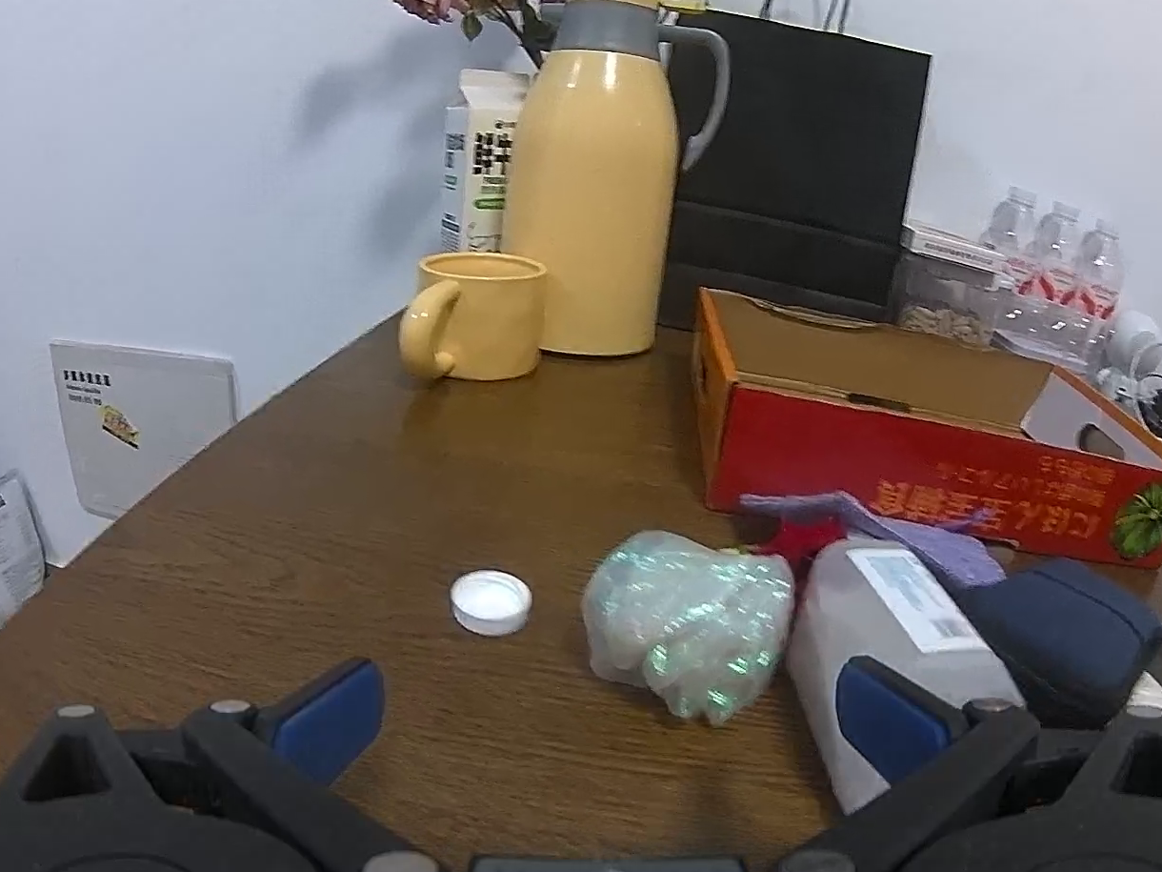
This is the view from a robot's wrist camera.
Question: If claim one is that the small white bottle cap seen at column 491, row 601 is narrower than the yellow mug and claim two is that the small white bottle cap seen at column 491, row 601 is wider than the yellow mug, which is accurate, claim one or claim two?
(1) claim one
(2) claim two
Answer: 1

Question: If both sat the same distance from one lamp, which of the small white bottle cap seen at column 491, row 601 or the yellow mug would cast the larger shadow?
(1) the yellow mug
(2) the small white bottle cap
Answer: 1

